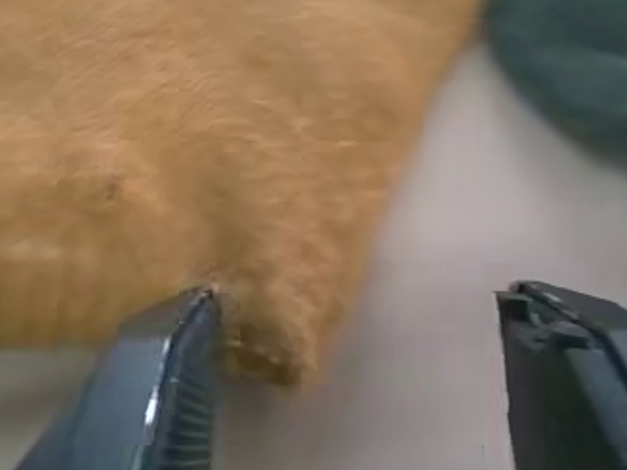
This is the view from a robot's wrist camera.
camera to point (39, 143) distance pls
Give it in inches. 4.2 inches
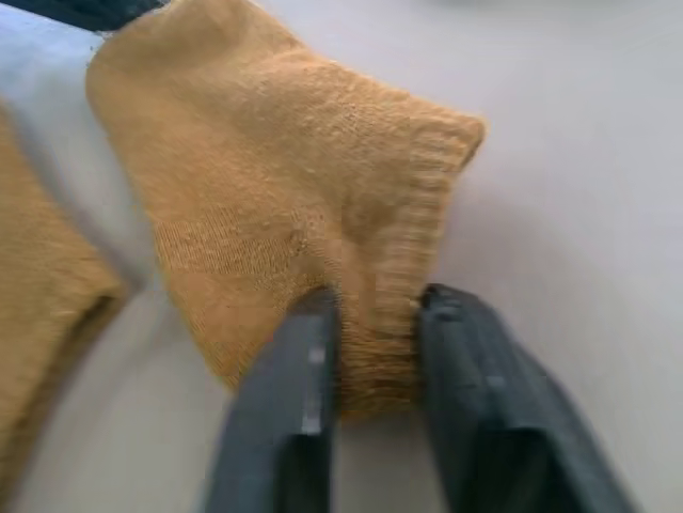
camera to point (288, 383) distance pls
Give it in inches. 2.5 inches
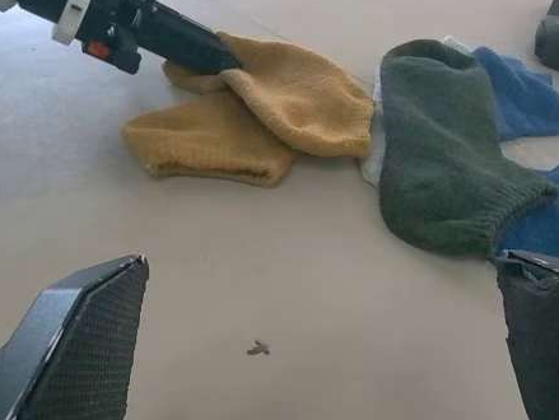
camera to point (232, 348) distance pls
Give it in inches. 7.7 inches
